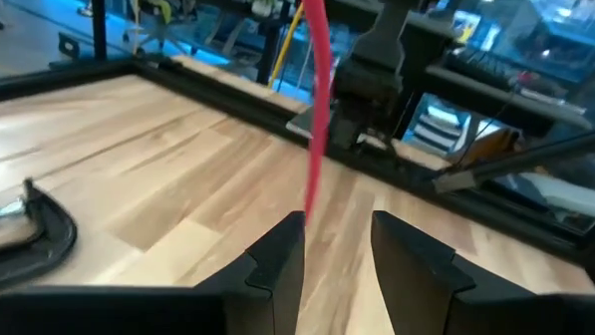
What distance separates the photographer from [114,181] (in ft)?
1.019

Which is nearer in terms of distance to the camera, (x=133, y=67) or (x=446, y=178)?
(x=446, y=178)

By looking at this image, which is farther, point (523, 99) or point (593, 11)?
point (593, 11)

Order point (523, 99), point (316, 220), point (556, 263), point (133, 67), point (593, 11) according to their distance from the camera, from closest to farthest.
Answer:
point (316, 220)
point (556, 263)
point (133, 67)
point (523, 99)
point (593, 11)

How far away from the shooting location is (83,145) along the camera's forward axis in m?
0.344

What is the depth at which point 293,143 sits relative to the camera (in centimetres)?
48.1

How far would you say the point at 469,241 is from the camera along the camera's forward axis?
0.393 m

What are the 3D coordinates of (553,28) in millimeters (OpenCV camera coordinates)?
(2131, -1157, 2641)

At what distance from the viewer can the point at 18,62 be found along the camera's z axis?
7.296ft

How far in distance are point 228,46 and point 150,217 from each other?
2.662 m

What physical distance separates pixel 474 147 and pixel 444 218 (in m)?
0.894

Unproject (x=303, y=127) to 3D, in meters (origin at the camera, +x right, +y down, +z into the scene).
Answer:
(0.009, -0.060, 0.483)

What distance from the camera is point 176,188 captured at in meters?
0.327

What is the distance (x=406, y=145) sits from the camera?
0.607 metres

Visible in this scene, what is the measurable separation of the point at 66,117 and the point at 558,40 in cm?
349.2

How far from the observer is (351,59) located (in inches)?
16.19

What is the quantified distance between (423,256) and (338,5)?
2.706ft

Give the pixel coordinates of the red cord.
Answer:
(316,107)
